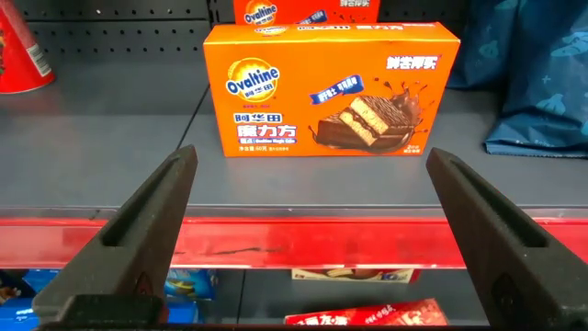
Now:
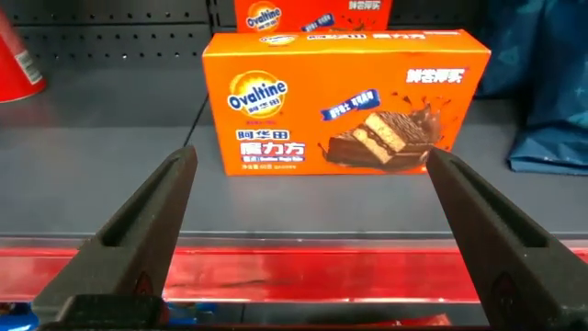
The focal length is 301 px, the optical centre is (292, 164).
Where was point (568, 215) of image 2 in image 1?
[534, 190]
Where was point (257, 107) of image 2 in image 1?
[253, 91]
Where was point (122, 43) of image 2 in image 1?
[126, 38]
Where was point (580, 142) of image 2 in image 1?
[547, 126]
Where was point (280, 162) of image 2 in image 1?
[274, 144]
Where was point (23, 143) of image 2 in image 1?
[36, 129]
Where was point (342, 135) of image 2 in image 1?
[330, 118]
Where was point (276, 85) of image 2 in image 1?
[269, 72]
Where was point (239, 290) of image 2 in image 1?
[239, 257]
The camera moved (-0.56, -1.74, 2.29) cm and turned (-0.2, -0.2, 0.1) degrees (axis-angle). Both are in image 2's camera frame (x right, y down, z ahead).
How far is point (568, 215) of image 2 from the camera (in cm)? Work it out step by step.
Same point in image 1: (534, 190)
Lens distortion: small
Corrected for the turn = (534, 190) rotated by (0.2, 0.2, -0.1) degrees = (536, 189)
Parallax in x = 536 - 568 = -32 px
Pixels from centre = 536 - 292 = 244 px
Depth = (focal length · move right - pixels from centre · move ahead) / parallax = (301 · (-0.56) - 244 · 2.29) / (-32) = (-168.56 - 558.76) / (-32) = -727.32 / (-32) = 22.7 cm
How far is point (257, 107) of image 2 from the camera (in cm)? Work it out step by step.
Same point in image 1: (253, 91)
Lens distortion: small
Corrected for the turn = (253, 91) rotated by (0.2, 0.2, -0.1) degrees = (254, 90)
Parallax in y = 90 - 107 = -17 px
Pixels from centre = 90 - 164 = -74 px
Depth = (focal length · move down - pixels from centre · move ahead) / parallax = (301 · (-1.74) - (-74) · 2.29) / (-17) = (-523.74 - (-169.46)) / (-17) = -354.28 / (-17) = 20.8 cm
